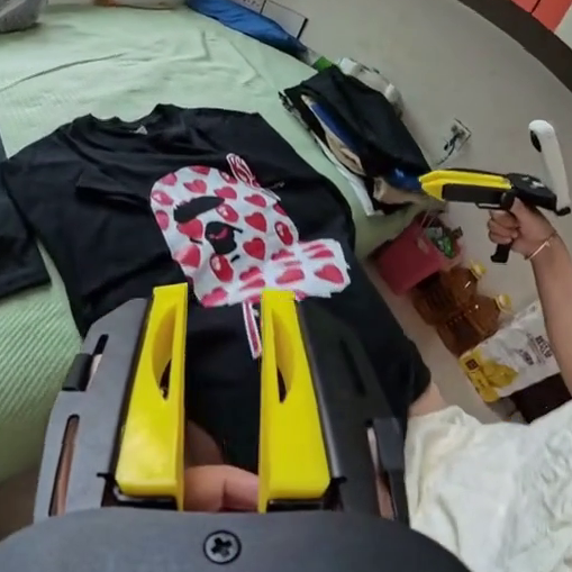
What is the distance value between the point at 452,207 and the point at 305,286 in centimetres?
121.3

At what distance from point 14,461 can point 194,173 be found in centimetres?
51.2

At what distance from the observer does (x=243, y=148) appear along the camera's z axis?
59.5cm

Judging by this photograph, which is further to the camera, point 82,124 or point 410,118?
point 410,118

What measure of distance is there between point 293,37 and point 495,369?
1.84 m

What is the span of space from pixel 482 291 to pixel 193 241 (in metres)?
1.39

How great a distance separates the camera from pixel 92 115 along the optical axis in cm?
48.8

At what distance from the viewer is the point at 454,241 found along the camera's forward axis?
131.7cm

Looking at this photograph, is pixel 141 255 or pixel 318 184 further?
pixel 318 184

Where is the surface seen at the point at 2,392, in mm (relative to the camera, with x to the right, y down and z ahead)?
(-291, 109, 228)

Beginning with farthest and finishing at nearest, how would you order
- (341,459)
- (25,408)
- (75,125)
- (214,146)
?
1. (214,146)
2. (75,125)
3. (25,408)
4. (341,459)

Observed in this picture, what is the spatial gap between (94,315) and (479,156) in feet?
4.85

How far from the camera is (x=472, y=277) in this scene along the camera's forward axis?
1.29m

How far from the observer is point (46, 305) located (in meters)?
0.30

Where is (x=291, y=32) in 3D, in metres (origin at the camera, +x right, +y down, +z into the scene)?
(0.085, -1.285, 1.326)

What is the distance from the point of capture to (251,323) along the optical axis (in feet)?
1.12

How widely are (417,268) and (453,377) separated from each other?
0.55 meters

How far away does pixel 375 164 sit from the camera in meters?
0.64

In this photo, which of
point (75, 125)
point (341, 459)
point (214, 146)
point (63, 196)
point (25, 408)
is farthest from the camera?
point (214, 146)

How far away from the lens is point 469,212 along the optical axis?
128.0cm

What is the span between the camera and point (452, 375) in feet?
4.51

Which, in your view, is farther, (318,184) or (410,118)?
(410,118)

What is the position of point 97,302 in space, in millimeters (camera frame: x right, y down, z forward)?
(-218, 17, 323)
